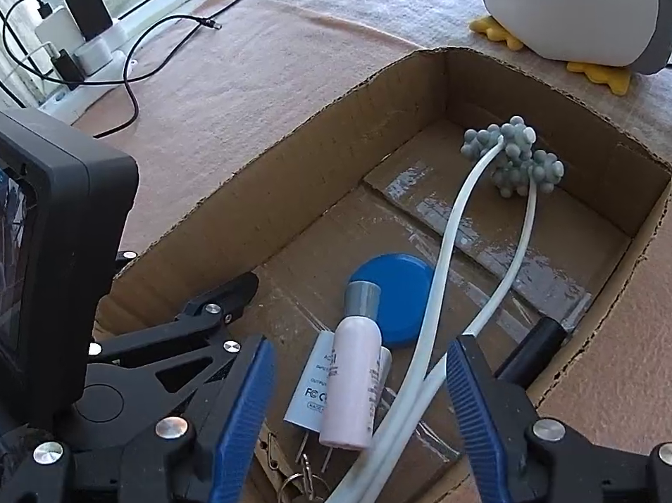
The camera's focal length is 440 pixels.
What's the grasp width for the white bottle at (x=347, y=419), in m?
0.019m.

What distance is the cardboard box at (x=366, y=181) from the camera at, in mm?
273mm.

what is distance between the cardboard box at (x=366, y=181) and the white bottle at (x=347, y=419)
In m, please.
0.157m.

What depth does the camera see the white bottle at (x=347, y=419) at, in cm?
15.6cm.

